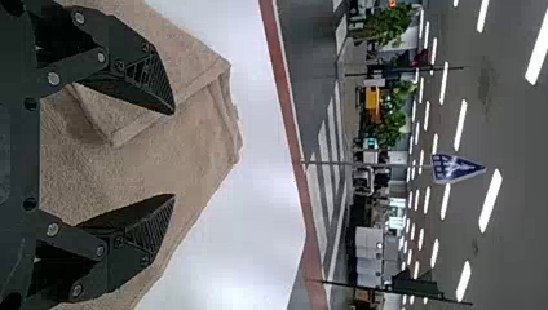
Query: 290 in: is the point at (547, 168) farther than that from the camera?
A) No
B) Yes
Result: A
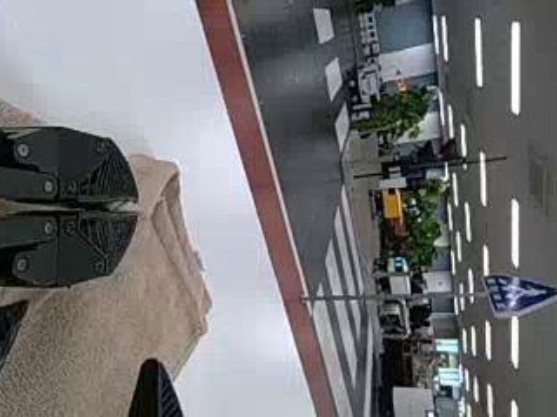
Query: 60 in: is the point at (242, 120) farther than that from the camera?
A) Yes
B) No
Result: A
